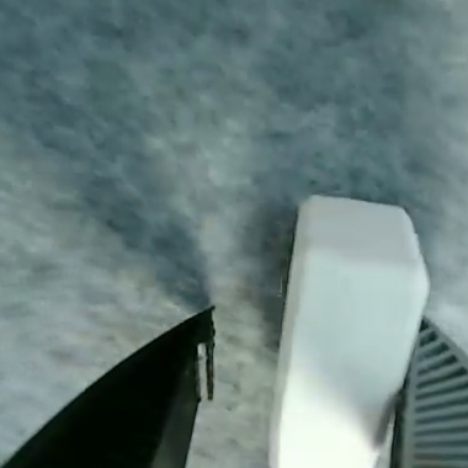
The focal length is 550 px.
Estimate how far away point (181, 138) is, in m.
0.14
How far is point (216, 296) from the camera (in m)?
0.15
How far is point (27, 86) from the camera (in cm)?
13.5
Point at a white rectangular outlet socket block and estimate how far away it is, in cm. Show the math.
Pixel: (359, 281)
Opposite edges: (282, 334), (410, 354)
Size in pixels = √((410 - 282)² + (354 - 334)²) = 130 px
Physical size ≈ 2.7 cm
Depth = focal length · physical size / size in pixels = 550 · 2.7 / 130 = 11.4 cm
